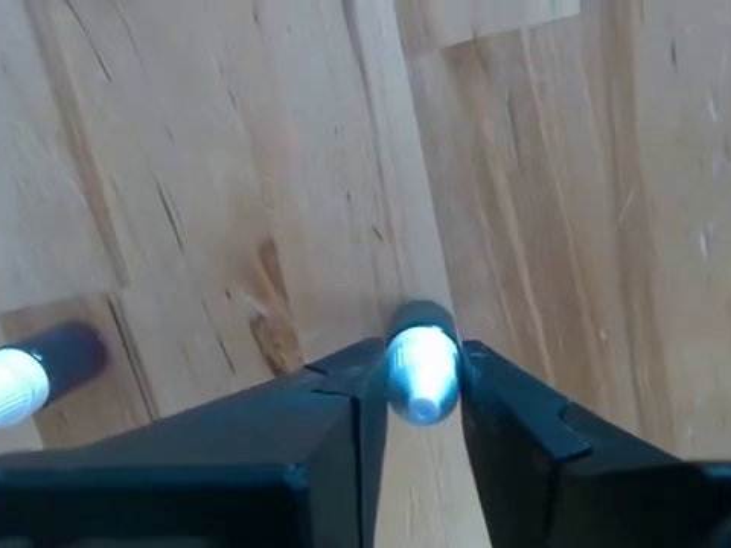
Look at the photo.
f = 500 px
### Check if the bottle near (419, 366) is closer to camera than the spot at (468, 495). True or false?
True.

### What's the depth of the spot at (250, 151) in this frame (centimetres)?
Roughly 13.5 centimetres from the viewpoint.

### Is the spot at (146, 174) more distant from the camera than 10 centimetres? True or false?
True.

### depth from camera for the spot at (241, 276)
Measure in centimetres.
Roughly 14.2 centimetres from the viewpoint.

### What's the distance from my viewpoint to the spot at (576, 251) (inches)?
5.1 inches.

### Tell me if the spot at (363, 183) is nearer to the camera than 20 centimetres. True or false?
True.

